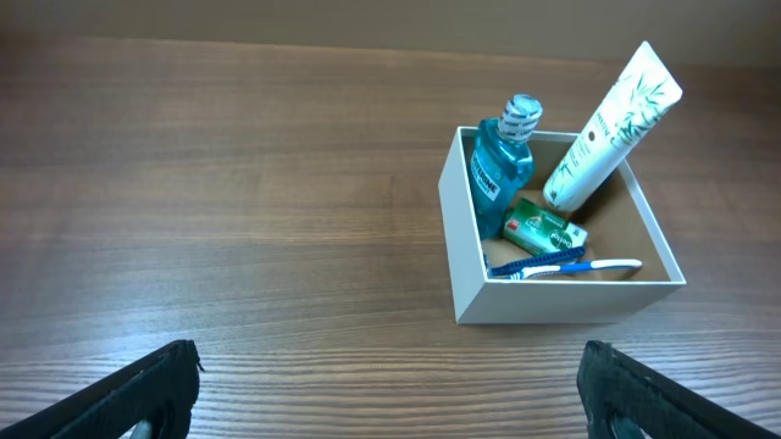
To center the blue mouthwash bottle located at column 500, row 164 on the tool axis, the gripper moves 10.3cm to the right and 4.3cm down.
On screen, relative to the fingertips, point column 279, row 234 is higher.
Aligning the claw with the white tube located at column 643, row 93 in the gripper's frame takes 22.4cm to the right and 2.1cm up.
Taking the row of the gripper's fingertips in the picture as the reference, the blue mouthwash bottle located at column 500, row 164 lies above it.
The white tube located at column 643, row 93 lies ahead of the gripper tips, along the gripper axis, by 29.1cm.
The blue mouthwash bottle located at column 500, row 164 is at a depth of 37.2cm.
